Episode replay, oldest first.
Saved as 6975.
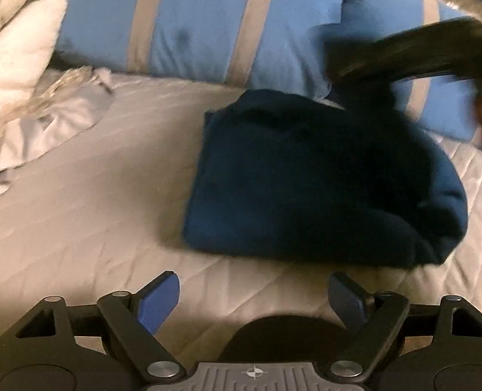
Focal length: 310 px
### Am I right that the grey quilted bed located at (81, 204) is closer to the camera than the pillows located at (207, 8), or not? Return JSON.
{"estimate": true}

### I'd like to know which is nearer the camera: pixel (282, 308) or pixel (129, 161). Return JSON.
{"estimate": "pixel (282, 308)"}

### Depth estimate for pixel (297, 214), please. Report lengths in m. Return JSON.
{"estimate_m": 0.260}

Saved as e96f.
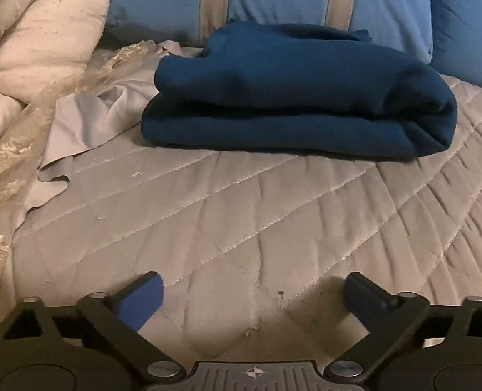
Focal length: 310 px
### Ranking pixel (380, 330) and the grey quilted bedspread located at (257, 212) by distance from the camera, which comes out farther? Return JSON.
{"estimate": "grey quilted bedspread located at (257, 212)"}

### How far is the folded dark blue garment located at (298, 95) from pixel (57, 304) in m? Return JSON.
{"estimate_m": 0.193}

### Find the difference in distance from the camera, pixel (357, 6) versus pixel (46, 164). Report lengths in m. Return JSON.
{"estimate_m": 0.199}

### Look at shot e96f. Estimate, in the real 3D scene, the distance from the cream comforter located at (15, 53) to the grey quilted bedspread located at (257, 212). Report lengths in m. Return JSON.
{"estimate_m": 0.319}

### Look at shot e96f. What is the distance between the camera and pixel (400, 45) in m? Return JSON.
{"estimate_m": 0.428}

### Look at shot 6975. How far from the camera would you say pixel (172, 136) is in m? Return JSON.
{"estimate_m": 0.403}

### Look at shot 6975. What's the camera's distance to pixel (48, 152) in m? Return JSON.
{"estimate_m": 0.330}

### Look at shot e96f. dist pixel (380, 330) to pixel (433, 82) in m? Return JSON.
{"estimate_m": 0.183}

